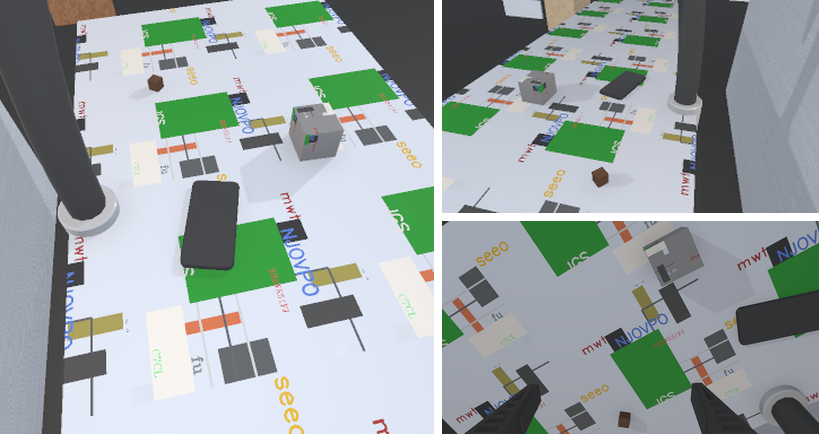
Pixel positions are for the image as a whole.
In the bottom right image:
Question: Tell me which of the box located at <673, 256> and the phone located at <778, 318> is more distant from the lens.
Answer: phone

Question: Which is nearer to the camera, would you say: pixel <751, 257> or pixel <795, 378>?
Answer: pixel <751, 257>

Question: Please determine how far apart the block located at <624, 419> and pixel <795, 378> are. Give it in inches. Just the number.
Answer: 14.0

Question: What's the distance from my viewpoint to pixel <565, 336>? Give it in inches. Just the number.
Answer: 21.1

